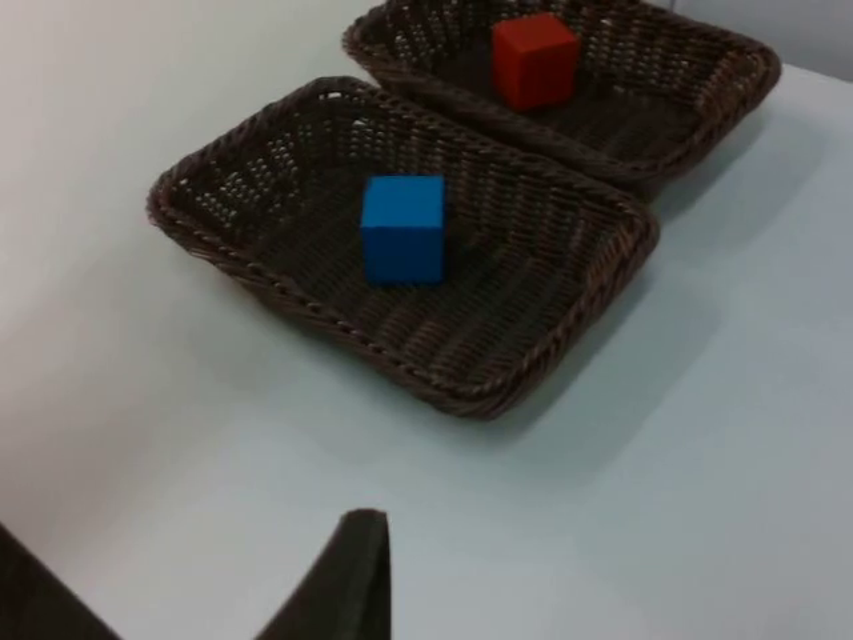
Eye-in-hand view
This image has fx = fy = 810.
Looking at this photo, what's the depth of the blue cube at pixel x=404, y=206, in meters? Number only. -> 0.51
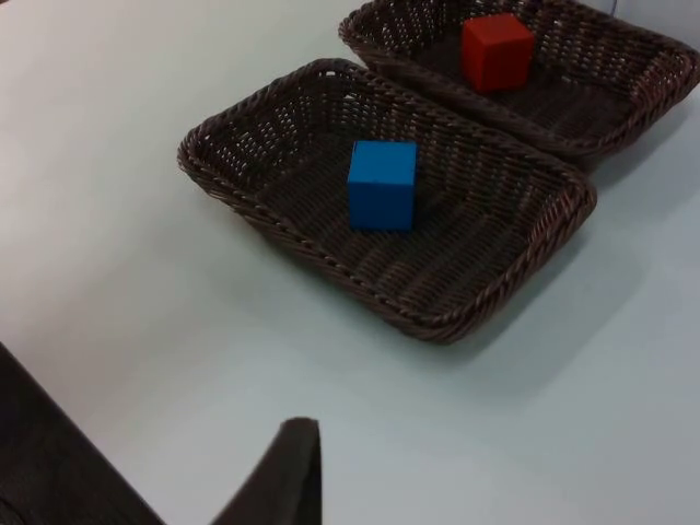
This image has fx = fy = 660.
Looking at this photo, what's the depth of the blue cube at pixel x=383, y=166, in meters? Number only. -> 0.51
